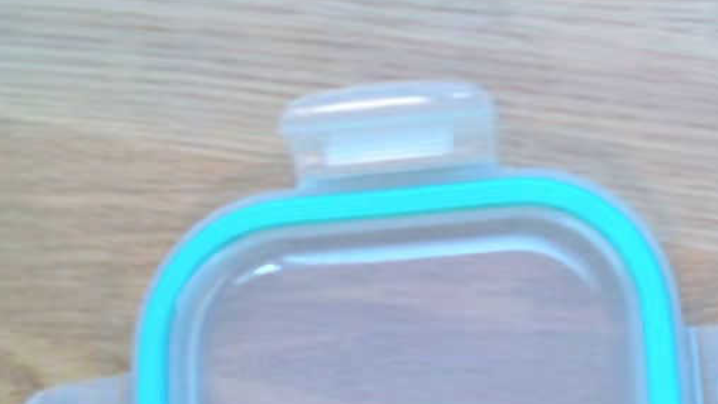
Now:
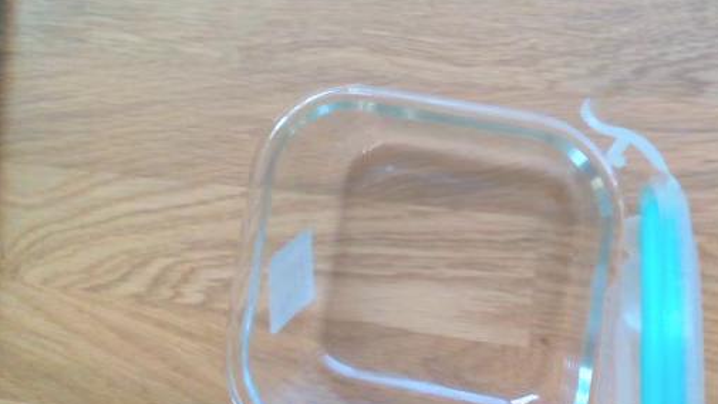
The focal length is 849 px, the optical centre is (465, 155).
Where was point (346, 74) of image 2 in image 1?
out of view
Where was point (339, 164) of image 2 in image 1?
out of view
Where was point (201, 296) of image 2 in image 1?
out of view
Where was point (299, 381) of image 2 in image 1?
out of view
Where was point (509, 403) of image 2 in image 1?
out of view
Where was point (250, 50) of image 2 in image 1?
out of view
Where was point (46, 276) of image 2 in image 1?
out of view
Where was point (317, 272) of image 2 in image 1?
out of view
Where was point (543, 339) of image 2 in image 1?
out of view
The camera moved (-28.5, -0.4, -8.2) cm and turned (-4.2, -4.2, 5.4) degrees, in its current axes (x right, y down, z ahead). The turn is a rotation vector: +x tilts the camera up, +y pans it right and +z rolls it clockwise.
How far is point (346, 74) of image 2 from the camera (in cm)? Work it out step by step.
Same point in image 1: out of view, so can't triangulate
Depth: about 34.4 cm
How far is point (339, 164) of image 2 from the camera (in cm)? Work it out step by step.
Same point in image 1: out of view, so can't triangulate
Depth: about 34.3 cm
